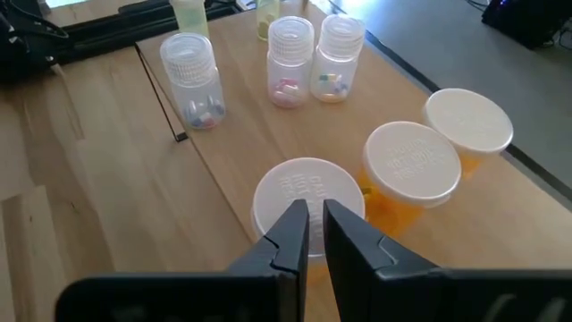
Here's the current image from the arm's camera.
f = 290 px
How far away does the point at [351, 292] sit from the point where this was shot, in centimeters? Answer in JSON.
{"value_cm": 7.4}
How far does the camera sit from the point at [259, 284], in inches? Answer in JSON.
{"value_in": 1.3}
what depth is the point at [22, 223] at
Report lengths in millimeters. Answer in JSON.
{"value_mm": 318}
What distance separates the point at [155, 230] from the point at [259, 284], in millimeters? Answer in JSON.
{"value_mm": 333}
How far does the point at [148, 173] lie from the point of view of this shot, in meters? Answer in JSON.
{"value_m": 0.365}
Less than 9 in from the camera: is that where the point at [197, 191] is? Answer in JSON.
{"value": false}
